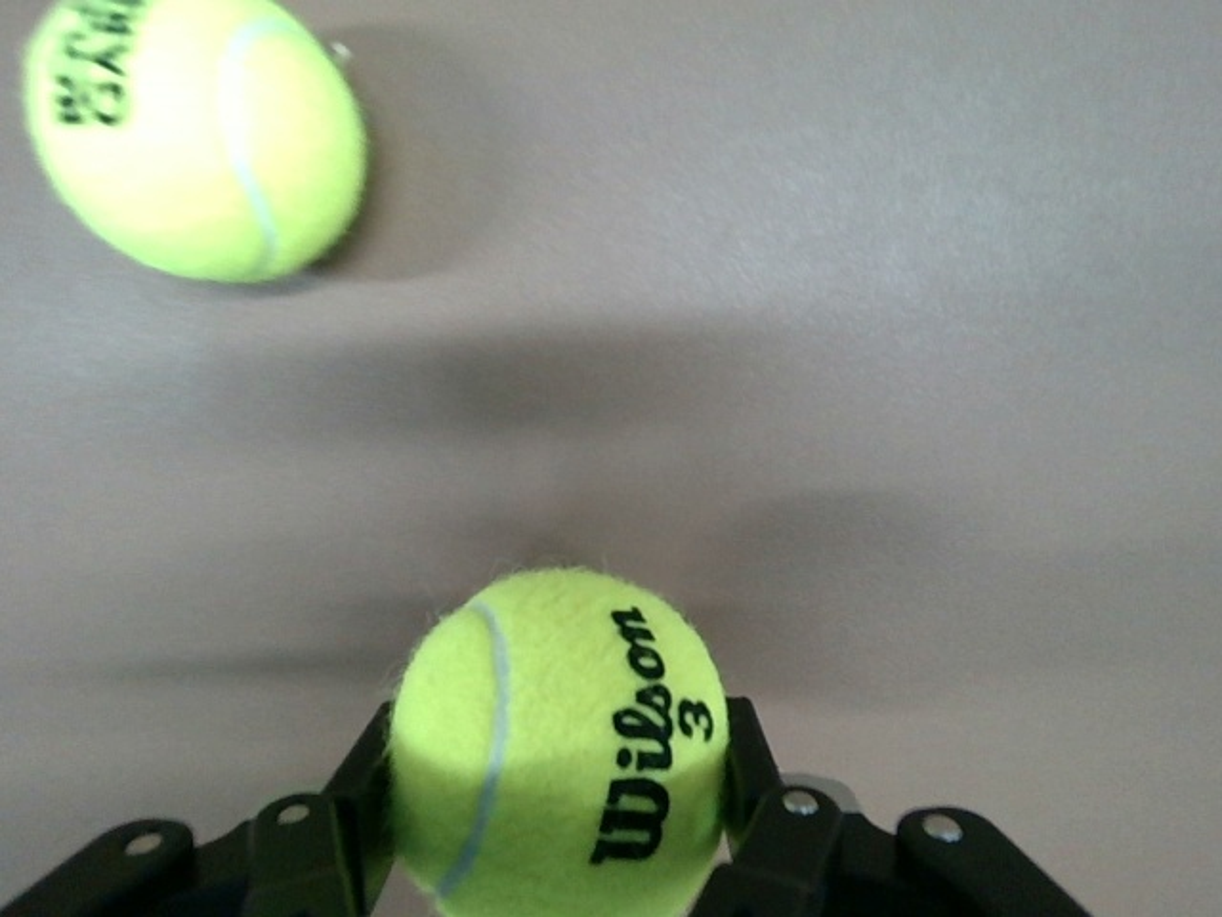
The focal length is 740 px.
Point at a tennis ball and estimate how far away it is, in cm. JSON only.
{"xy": [558, 721], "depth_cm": 11.4}
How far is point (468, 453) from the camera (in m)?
0.219
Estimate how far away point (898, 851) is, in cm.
10.5
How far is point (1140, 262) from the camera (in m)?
0.190
